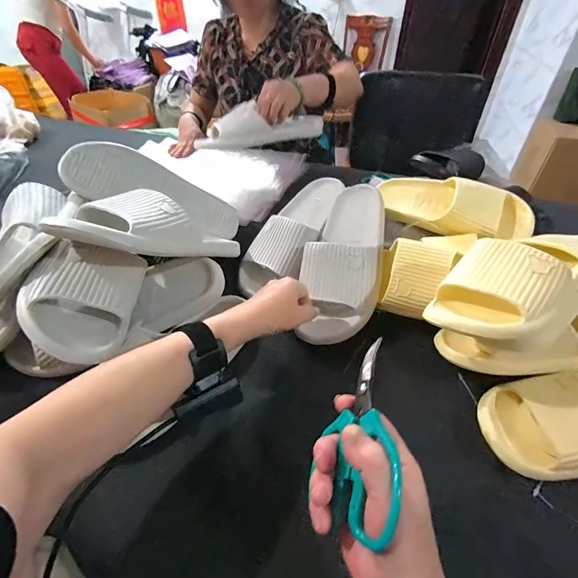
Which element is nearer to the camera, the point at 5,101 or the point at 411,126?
the point at 5,101

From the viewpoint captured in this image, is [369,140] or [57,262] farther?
[369,140]

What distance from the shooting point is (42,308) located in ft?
1.113

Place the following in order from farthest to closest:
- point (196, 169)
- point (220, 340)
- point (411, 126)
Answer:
point (411, 126) > point (196, 169) > point (220, 340)

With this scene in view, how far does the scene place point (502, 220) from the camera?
52.3 centimetres

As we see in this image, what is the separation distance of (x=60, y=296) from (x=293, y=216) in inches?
15.29

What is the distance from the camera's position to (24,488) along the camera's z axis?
224 millimetres

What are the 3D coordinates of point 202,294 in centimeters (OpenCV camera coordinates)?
(-11.9, 0.7, 45.4)

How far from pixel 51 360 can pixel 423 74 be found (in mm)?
1554

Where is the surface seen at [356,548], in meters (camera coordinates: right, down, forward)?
(0.048, 0.184, 0.234)

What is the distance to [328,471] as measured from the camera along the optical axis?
24.3 cm

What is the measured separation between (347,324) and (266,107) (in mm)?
519

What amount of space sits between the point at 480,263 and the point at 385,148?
123.7 centimetres

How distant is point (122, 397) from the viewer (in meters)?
0.272

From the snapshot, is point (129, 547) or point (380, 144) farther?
point (380, 144)

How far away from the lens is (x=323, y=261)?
1.545 feet

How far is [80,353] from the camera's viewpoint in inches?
13.44

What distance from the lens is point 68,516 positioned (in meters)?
0.281

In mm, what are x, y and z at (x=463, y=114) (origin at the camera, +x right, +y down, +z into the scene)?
(737, -737, 1395)

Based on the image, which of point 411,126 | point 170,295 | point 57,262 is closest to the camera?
point 57,262

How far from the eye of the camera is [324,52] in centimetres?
90.6

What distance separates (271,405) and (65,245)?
311mm

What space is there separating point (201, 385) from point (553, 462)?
36.1cm
